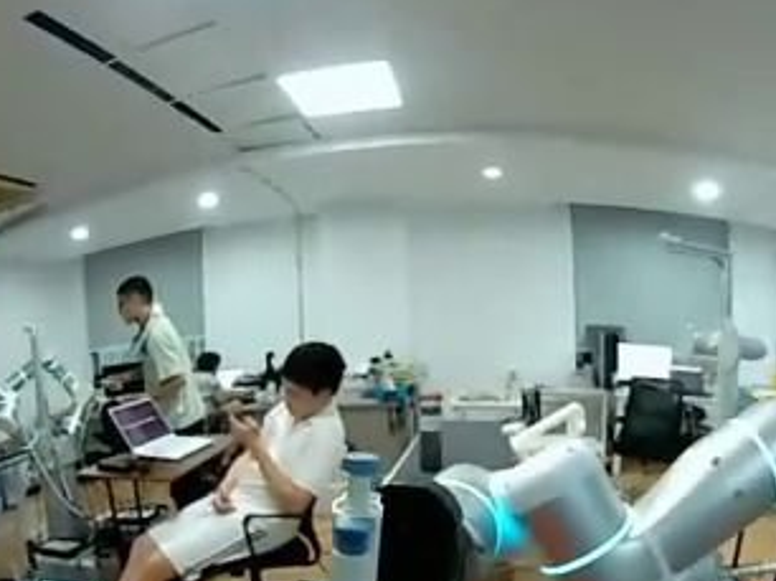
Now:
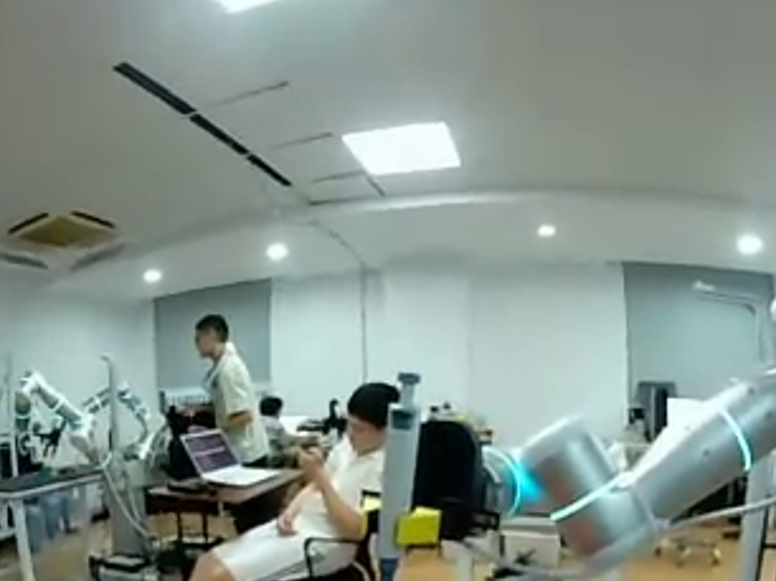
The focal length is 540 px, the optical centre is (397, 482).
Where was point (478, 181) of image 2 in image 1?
[421, 122]
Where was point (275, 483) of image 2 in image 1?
[210, 452]
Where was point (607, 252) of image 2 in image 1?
[554, 194]
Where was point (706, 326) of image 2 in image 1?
[662, 272]
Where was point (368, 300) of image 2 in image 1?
[304, 247]
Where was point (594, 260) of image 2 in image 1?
[540, 201]
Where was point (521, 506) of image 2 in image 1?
[502, 550]
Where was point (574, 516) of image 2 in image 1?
[576, 573]
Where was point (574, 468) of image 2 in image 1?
[576, 515]
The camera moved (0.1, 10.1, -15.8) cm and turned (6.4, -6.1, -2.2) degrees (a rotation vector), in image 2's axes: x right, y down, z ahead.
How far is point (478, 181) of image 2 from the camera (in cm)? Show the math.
Match in image 1: (421, 122)
Lens distortion: too large to triangulate
Depth by eye ≈ 321.6 cm
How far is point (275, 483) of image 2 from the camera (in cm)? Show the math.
Match in image 1: (210, 452)
Lens distortion: too large to triangulate
Depth by eye ≈ 254.7 cm
